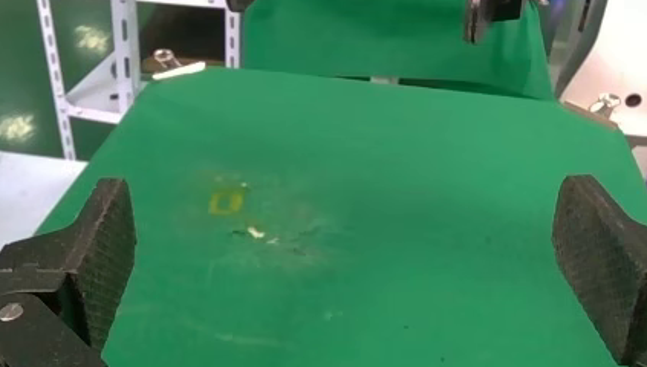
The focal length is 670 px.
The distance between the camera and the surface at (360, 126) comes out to 77.5cm.
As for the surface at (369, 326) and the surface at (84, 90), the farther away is the surface at (84, 90).
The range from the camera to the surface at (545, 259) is 61.0cm.
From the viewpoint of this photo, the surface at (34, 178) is 84.0cm away.
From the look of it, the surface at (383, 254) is 59.8cm from the camera.
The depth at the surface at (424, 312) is 54.6cm.
